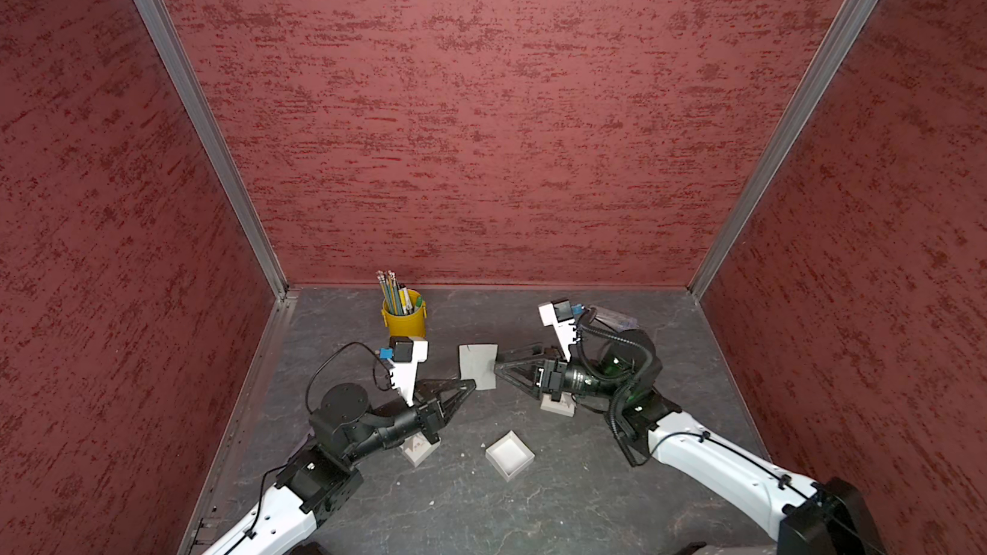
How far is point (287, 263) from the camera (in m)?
1.216
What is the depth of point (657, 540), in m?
0.823
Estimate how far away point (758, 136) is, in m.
0.934
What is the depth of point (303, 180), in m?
1.008
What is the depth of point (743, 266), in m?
1.076
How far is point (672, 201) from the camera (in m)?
1.052
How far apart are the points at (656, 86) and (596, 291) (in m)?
0.539
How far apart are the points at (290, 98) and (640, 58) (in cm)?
67.4
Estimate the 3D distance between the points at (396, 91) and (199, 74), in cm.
37.7
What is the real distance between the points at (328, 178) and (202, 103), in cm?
26.6
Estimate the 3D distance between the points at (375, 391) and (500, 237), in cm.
64.6
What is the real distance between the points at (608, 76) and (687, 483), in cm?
81.9
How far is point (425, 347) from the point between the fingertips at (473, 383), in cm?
10.6
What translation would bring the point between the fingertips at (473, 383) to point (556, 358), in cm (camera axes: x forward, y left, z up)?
-2.0, -12.2, 3.9
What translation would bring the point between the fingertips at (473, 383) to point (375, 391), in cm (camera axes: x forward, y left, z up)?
-4.7, 13.6, -0.6
